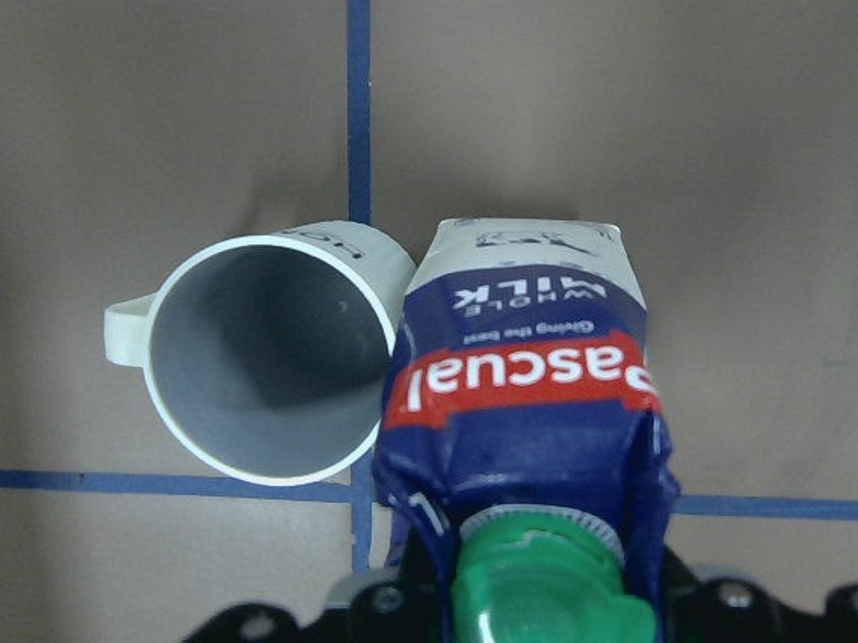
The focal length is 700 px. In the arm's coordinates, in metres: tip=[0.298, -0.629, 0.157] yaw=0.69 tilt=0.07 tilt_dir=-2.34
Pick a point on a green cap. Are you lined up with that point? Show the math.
Green cap: at (537, 581)
Where the gripper would land: (525, 375)
Offset right in the picture: about 0.002 m
Offset up in the picture: about 0.013 m (measured in the arm's xy plane; from this camera angle, the point appears below the landing spot)
Picture right, in the arm's axes = (cos(yaw), sin(yaw)) = (cos(0.69), sin(0.69)) = (0.771, 0.637)
Picture up, in the arm's axes = (-sin(yaw), cos(yaw)) = (-0.637, 0.771)
Move = offset right * picture right + offset up * picture up = 0.002 * (0.771, 0.637) + 0.013 * (-0.637, 0.771) = (-0.007, 0.011) m
New position = tip + move = (0.298, -0.629) + (-0.007, 0.011) = (0.291, -0.618) m
Distance to move = sqrt((-0.007)^2 + 0.011^2) = 0.013 m
Lined up (within 0.02 m)? 0.013 < 0.02, so yes
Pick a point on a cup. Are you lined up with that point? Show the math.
Cup: at (262, 344)
Where the gripper would land: (525, 375)
Offset right in the picture: about -0.112 m
Offset up in the picture: about 0.018 m
Picture right, in the arm's axes = (cos(yaw), sin(yaw)) = (cos(0.69), sin(0.69)) = (0.771, 0.637)
Picture up, in the arm's axes = (-sin(yaw), cos(yaw)) = (-0.637, 0.771)
Move = offset right * picture right + offset up * picture up = -0.112 * (0.771, 0.637) + 0.018 * (-0.637, 0.771) = (-0.098, -0.057) m
New position = tip + move = (0.298, -0.629) + (-0.098, -0.057) = (0.200, -0.686) m
Distance to move = sqrt((-0.098)^2 + (-0.057)^2) = 0.113 m
Lined up (within 0.02 m)? 0.113 >= 0.02, so no
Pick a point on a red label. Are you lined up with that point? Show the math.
Red label: at (600, 367)
Where the gripper would land: (525, 375)
Offset right in the picture: about 0.017 m
Offset up in the picture: about 0.041 m
Picture right, in the arm's axes = (cos(yaw), sin(yaw)) = (cos(0.69), sin(0.69)) = (0.771, 0.637)
Picture up, in the arm's axes = (-sin(yaw), cos(yaw)) = (-0.637, 0.771)
Move = offset right * picture right + offset up * picture up = 0.017 * (0.771, 0.637) + 0.041 * (-0.637, 0.771) = (-0.013, 0.042) m
New position = tip + move = (0.298, -0.629) + (-0.013, 0.042) = (0.285, -0.587) m
Distance to move = sqrt((-0.013)^2 + 0.042^2) = 0.044 m
Lined up (within 0.02 m)? 0.044 >= 0.02, so no
